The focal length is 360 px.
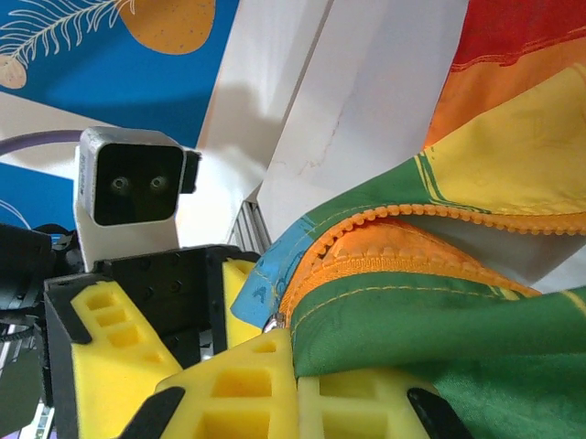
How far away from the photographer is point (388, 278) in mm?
81

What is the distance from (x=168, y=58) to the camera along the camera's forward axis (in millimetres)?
607

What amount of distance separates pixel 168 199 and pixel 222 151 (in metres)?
0.54

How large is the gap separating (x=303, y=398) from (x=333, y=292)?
2.4 cm

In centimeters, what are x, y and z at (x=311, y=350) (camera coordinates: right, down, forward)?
(0.4, 2.5, 6.8)

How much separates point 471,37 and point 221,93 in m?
0.49

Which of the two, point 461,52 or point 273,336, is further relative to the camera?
point 461,52

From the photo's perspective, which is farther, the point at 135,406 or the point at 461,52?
the point at 461,52

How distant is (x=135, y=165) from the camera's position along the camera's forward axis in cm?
16.4

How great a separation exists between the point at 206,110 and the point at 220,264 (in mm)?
533

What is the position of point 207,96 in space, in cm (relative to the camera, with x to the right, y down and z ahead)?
(-15.2, -22.4, 65.1)

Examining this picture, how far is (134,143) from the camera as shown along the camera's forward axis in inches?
6.28

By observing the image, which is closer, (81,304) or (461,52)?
(81,304)

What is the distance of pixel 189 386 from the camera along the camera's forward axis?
0.210 ft

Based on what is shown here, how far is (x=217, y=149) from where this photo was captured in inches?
27.61

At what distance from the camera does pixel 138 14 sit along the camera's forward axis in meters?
0.57

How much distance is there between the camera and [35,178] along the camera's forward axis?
2.112 ft
